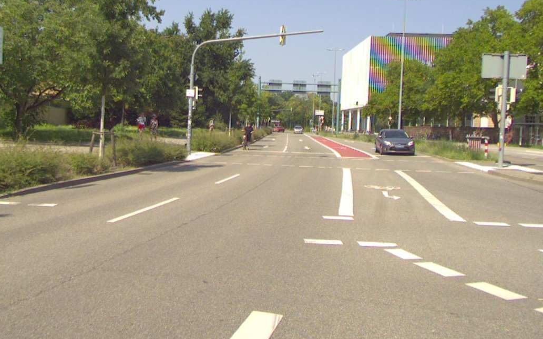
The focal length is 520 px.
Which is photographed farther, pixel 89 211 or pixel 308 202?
pixel 308 202

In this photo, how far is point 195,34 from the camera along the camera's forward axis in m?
76.4

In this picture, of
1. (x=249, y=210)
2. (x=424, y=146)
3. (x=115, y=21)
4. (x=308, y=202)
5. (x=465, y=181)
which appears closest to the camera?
(x=249, y=210)

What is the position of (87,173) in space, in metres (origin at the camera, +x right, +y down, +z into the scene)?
(-4.86, 0.13, 13.31)

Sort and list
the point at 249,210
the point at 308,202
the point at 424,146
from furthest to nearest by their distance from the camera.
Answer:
1. the point at 424,146
2. the point at 308,202
3. the point at 249,210

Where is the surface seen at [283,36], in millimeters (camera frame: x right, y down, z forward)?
(505, -5858, 23859)

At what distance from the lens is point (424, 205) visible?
10.9 meters

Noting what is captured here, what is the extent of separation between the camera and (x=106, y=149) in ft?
54.5

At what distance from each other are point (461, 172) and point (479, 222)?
10.6 m

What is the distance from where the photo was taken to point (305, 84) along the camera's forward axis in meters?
71.8

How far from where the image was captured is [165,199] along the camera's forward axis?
10.2m

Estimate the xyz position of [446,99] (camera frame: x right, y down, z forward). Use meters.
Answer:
(24.44, -9.78, 79.25)

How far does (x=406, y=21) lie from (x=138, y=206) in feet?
134

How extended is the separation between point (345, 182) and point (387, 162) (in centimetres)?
939

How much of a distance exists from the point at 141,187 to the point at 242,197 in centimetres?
253

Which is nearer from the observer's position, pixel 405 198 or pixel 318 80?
pixel 405 198

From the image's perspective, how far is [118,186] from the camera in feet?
39.0

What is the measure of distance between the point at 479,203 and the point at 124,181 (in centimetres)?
802

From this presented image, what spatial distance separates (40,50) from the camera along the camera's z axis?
21.7 metres

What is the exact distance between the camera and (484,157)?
26091mm

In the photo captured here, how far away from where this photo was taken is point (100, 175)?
1344 cm

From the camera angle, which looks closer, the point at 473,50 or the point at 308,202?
the point at 308,202

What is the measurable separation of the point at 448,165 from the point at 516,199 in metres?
9.60
